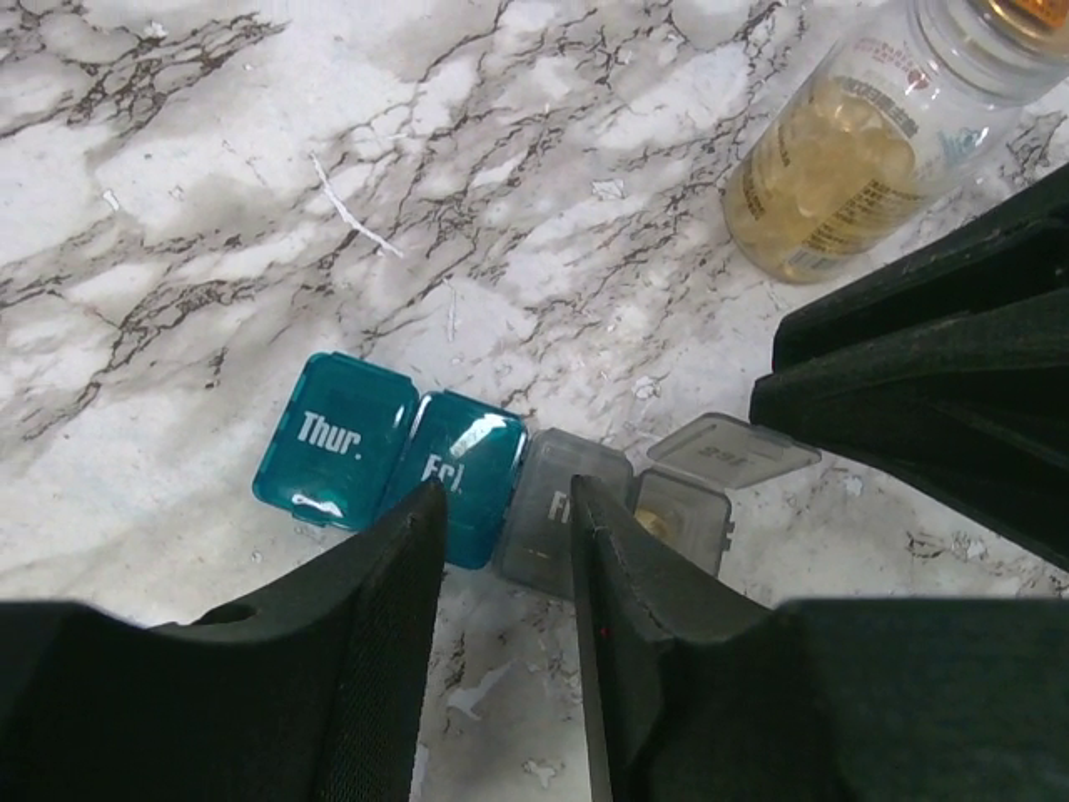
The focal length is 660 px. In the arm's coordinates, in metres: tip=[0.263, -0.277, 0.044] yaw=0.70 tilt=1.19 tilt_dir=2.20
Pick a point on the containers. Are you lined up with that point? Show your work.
Containers: pixel (468, 465)
Going straight down, the gripper lands at: (504, 497)
Error right in the picture: about -0.009 m
Error up in the picture: about 0.008 m
Picture right, in the arm's axes = (cos(yaw), sin(yaw)) = (cos(0.70), sin(0.70)) = (0.765, 0.644)
Picture up, in the arm's axes = (-sin(yaw), cos(yaw)) = (-0.644, 0.765)
Move = error right * picture right + error up * picture up = -0.009 * (0.765, 0.644) + 0.008 * (-0.644, 0.765) = (-0.012, 0.000) m
New position = tip + move = (0.263, -0.277) + (-0.012, 0.000) = (0.251, -0.277) m
Length of the move = sqrt((-0.012)^2 + 0.000^2) = 0.012 m
Lined up (within 0.02 m)? 0.012 < 0.02, so yes
